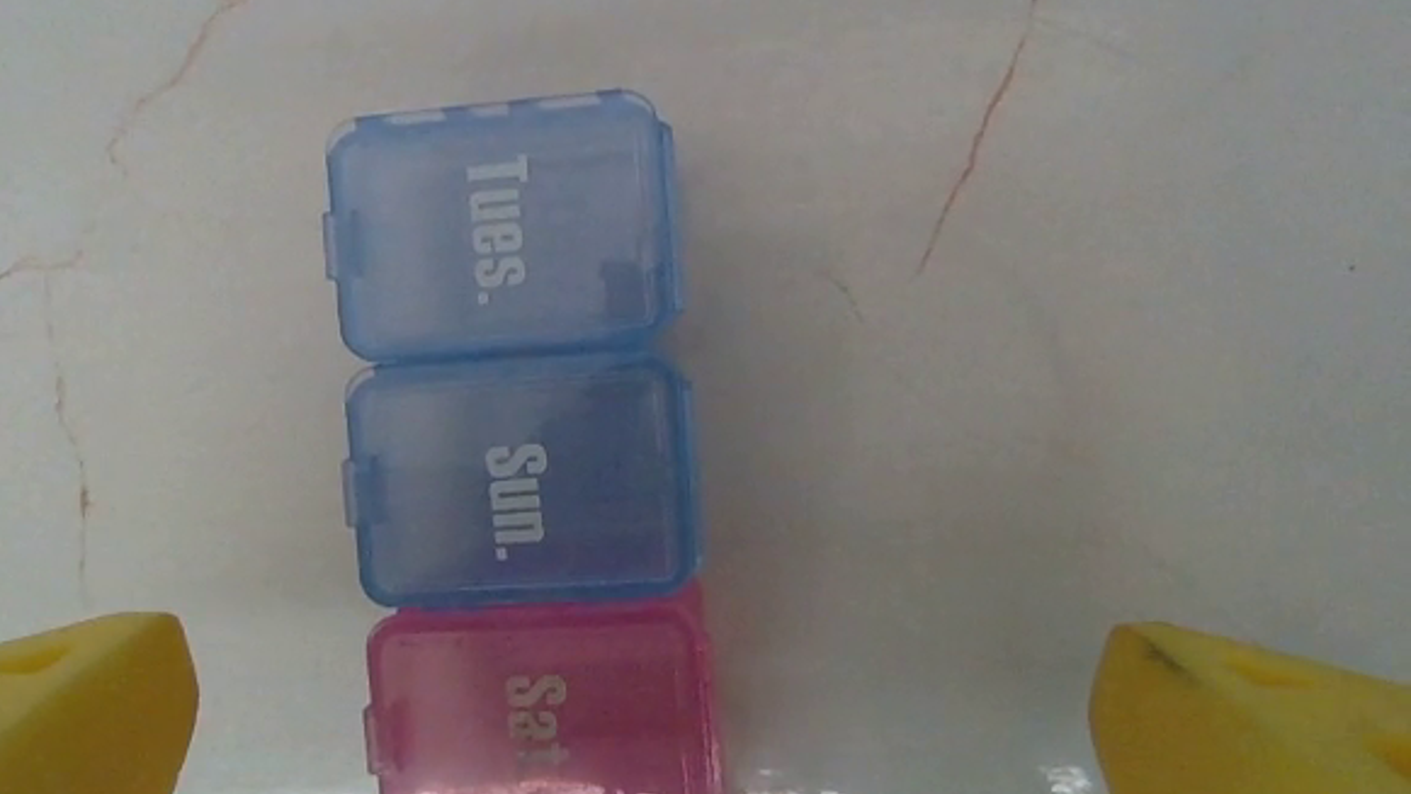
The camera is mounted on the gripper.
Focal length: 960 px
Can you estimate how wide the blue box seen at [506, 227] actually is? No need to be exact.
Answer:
roughly 3 centimeters
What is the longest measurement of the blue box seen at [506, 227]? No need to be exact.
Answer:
roughly 4 centimeters
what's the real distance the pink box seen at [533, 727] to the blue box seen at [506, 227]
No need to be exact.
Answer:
roughly 6 centimeters
